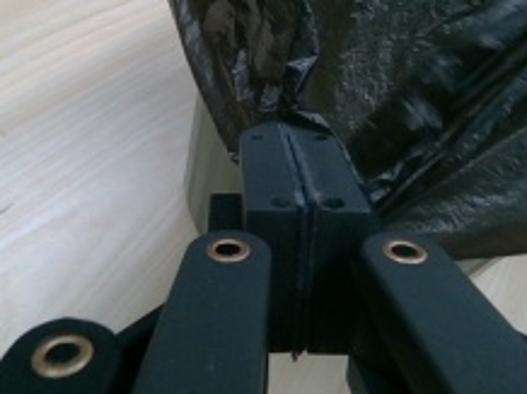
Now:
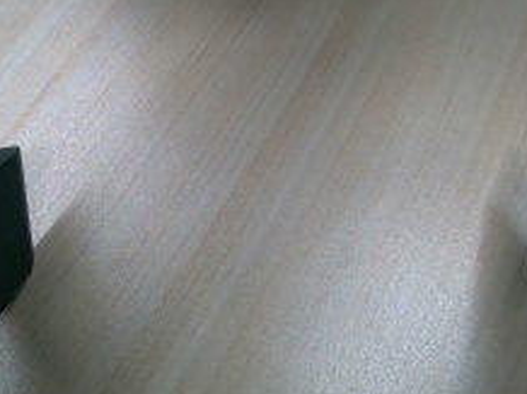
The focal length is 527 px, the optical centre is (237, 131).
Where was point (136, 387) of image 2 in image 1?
out of view
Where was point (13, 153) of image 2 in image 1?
on the gripper
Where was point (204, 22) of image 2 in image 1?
hidden
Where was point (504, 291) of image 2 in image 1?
out of view
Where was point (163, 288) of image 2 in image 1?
out of view
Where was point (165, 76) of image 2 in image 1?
out of view
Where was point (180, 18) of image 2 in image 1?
hidden
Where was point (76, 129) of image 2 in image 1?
out of view
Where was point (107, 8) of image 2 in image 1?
hidden
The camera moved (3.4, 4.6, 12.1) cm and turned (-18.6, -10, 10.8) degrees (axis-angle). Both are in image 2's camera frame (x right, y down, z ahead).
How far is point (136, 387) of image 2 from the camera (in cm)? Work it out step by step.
Same point in image 1: out of view, so can't triangulate
Depth by eye ~ 8.7 cm
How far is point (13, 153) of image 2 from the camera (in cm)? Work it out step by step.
Same point in image 1: it moves with the camera, so can't triangulate
Depth by eye ~ 7.8 cm
